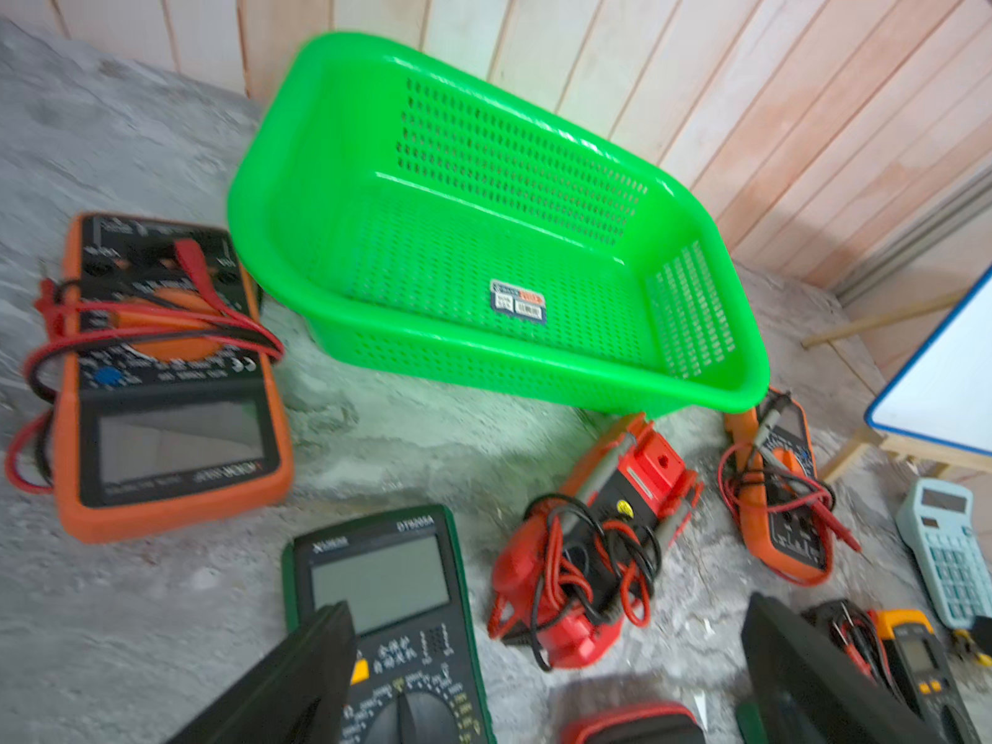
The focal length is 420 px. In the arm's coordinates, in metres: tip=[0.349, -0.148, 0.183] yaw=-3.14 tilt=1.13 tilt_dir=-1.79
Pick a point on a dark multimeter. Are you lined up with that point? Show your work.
Dark multimeter: pixel (383, 562)
Where the gripper would land if it went straight down: (422, 658)
Error right in the picture ≈ -0.026 m
Error up in the picture ≈ 0.040 m
Picture right, in the arm's axes = (cos(yaw), sin(yaw)) = (cos(-3.14), sin(-3.14)) = (-1.000, -0.002)
Picture up, in the arm's axes = (-sin(yaw), cos(yaw)) = (0.002, -1.000)
Move = error right × picture right + error up × picture up = -0.026 × (-1.000, -0.002) + 0.040 × (0.002, -1.000) = (0.026, -0.040) m
Goal = tip + move = (0.349, -0.148) + (0.026, -0.040) = (0.375, -0.188) m
Length of the move = √(0.026² + (-0.040)²) = 0.048 m
Lined up (within 0.02 m)? 0.048 ≥ 0.02, so no
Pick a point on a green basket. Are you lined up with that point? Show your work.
Green basket: pixel (416, 192)
Where the gripper would land if it went straight down: (422, 658)
Error right in the picture ≈ -0.061 m
Error up in the picture ≈ 0.348 m
Picture right, in the arm's axes = (cos(yaw), sin(yaw)) = (cos(-3.14), sin(-3.14)) = (-1.000, -0.002)
Picture up, in the arm's axes = (-sin(yaw), cos(yaw)) = (0.002, -1.000)
Move = error right × picture right + error up × picture up = -0.061 × (-1.000, -0.002) + 0.348 × (0.002, -1.000) = (0.062, -0.348) m
Goal = tip + move = (0.349, -0.148) + (0.062, -0.348) = (0.411, -0.496) m
Length of the move = √(0.062² + (-0.348)²) = 0.353 m
Lined up (within 0.02 m)? 0.353 ≥ 0.02, so no
